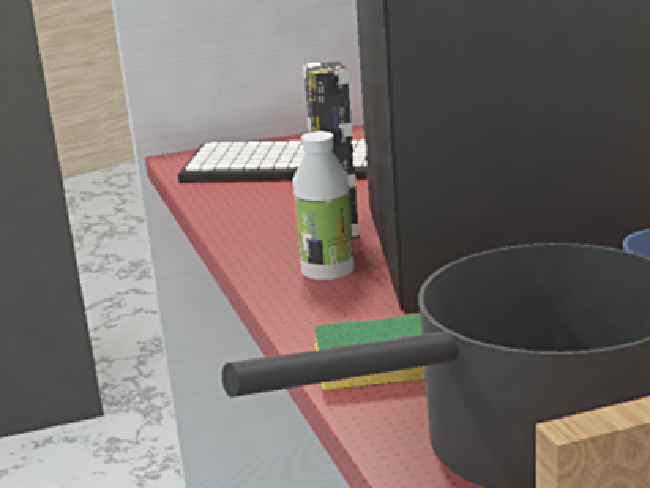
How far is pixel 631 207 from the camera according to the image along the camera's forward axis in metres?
1.104

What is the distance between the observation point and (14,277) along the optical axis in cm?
269.5

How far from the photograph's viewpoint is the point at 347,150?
129.0cm

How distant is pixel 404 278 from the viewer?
111.5 centimetres

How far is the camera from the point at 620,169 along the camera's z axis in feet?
3.578

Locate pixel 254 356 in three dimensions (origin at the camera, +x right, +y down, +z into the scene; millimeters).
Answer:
(-106, 170, 1829)

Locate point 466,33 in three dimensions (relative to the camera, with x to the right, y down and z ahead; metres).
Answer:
(0.122, -0.180, 1.039)

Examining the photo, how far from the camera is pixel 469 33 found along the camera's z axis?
1039 millimetres

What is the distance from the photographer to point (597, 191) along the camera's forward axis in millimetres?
1097

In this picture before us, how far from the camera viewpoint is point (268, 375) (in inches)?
28.81

